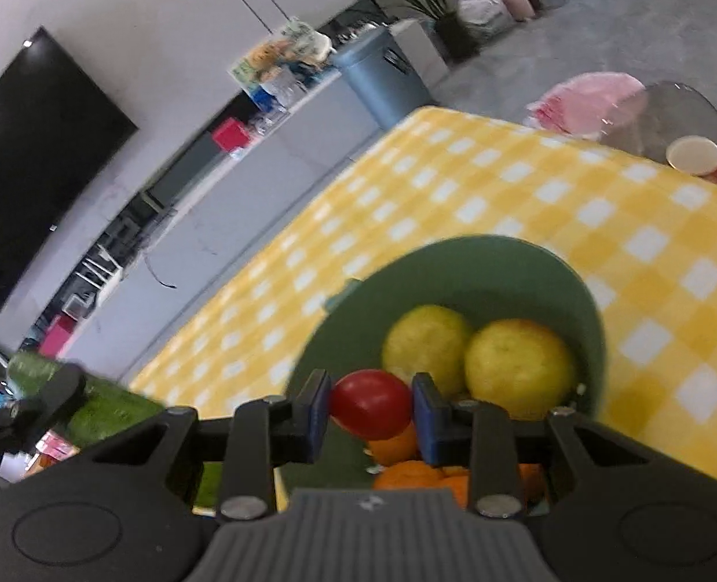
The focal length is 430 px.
Find the distance between the tomato at pixel (372,404) and the spot at pixel (700,500). (in centimetres)
Answer:
9.4 centimetres.
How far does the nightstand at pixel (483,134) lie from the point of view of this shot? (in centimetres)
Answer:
I don't see a nightstand.
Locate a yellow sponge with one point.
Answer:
There isn't a yellow sponge in this view.
Which one's nearer, the spot at pixel (713,158) or the spot at pixel (346,165)?
Answer:
The spot at pixel (713,158).
Looking at this photo, what's the depth of the green bowl at pixel (495,266)? (in centimetres)
Answer:
25.9 centimetres.
